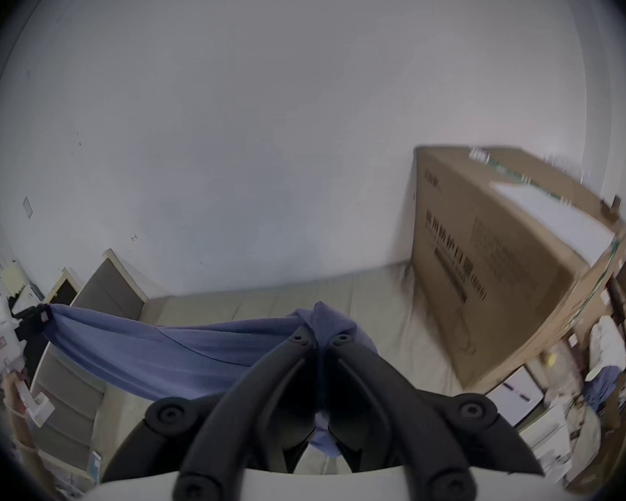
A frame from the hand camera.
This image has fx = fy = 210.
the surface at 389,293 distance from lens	31.1 inches
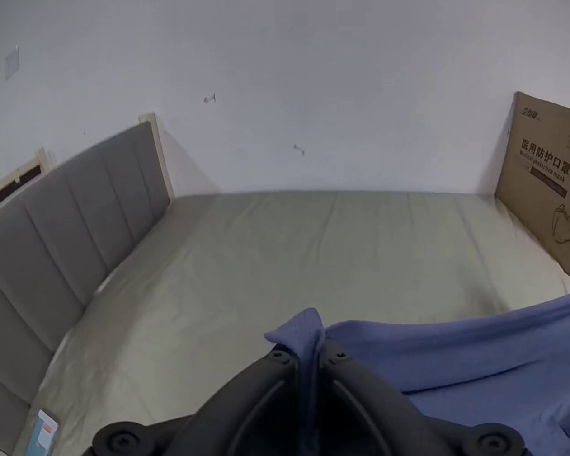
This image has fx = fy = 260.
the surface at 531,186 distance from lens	26.6 inches
